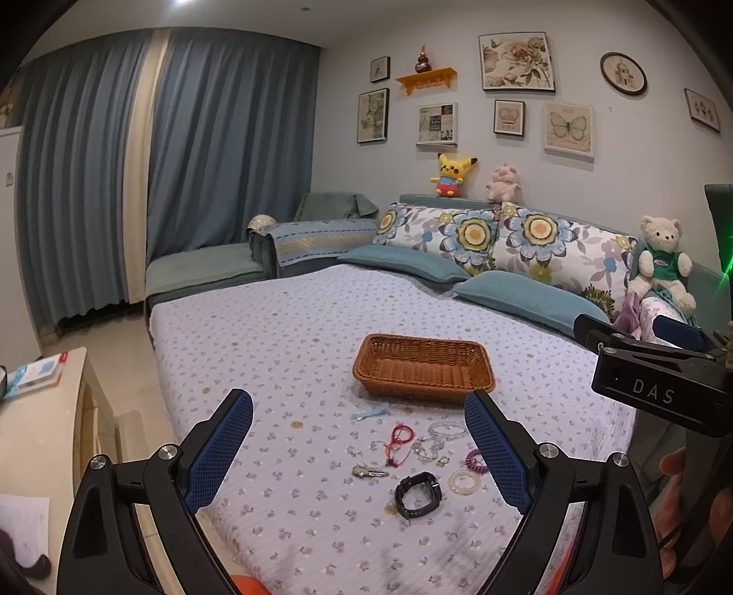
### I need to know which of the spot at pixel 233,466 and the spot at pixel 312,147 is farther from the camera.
The spot at pixel 312,147.

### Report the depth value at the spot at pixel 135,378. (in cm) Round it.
114 centimetres.

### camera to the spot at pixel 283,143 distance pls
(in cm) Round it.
223 centimetres.

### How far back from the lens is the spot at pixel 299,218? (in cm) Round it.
249 centimetres.

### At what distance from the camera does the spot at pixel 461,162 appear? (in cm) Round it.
141 centimetres.

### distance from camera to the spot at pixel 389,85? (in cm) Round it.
162 centimetres.

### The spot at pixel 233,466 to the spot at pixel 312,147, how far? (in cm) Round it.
281 centimetres.

